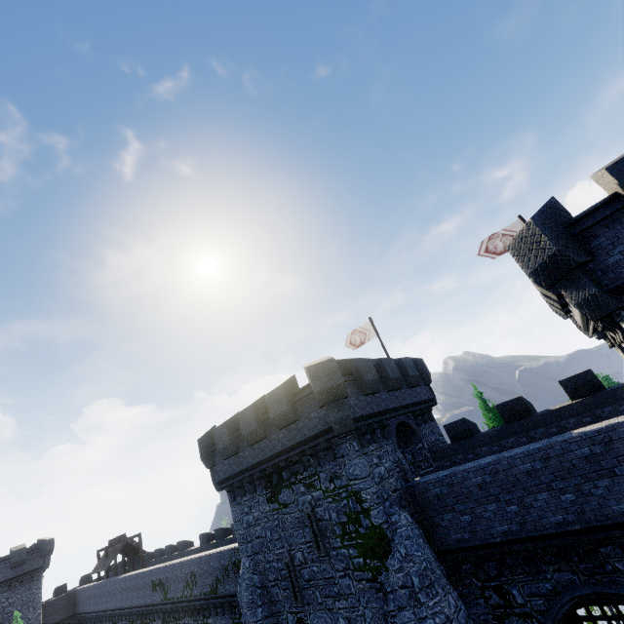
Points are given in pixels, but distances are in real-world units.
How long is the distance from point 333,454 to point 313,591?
606cm

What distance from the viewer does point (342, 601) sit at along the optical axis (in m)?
12.7

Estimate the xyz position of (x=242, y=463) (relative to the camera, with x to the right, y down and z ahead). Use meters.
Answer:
(-3.80, 8.27, 17.02)

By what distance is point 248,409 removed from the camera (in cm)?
1639

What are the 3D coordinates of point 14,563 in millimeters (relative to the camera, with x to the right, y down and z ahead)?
(-35473, 29899, 37156)

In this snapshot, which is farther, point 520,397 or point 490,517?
point 520,397

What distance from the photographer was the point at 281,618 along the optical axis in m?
14.7

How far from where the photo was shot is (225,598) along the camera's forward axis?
849 inches

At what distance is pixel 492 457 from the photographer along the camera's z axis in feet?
40.9

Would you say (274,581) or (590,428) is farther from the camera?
(274,581)

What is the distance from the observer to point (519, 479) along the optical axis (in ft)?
38.0

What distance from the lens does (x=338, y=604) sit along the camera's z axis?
41.9 ft

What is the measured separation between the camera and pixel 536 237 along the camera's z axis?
898 centimetres

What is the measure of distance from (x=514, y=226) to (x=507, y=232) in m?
0.47

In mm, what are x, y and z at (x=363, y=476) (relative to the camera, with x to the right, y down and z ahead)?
(2124, 6817, 12945)

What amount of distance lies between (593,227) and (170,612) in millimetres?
38657

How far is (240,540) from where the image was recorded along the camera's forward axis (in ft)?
56.2

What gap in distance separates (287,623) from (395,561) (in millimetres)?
7242

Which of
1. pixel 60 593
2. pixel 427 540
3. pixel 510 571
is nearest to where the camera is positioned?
pixel 510 571

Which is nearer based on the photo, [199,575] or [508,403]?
[508,403]

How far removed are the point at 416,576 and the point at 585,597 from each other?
5.34m

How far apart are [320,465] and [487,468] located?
681 cm

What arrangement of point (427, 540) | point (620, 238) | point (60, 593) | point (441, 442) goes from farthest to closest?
point (60, 593) → point (441, 442) → point (427, 540) → point (620, 238)
